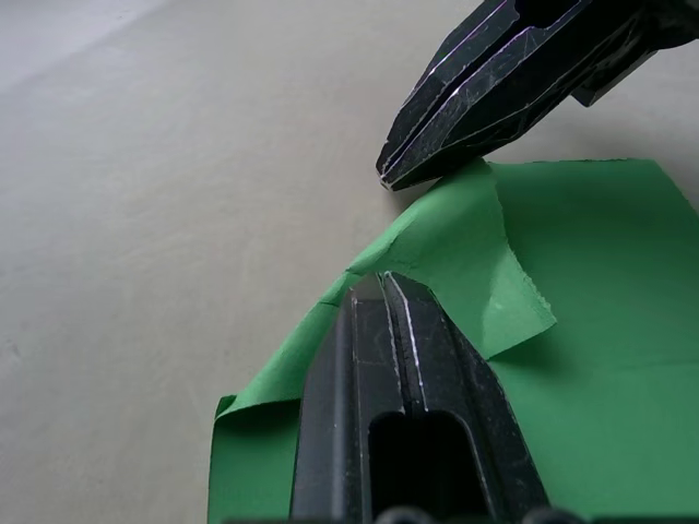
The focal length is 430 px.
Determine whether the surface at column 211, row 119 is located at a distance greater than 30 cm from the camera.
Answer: No.
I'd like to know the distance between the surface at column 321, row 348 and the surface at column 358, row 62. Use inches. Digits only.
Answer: 5.4
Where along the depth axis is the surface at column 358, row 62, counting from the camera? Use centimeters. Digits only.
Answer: 17.2
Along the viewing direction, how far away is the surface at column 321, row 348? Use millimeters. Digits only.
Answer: 75
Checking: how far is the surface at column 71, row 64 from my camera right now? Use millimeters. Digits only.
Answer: 163
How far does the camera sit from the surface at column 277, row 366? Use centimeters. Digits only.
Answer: 8.8
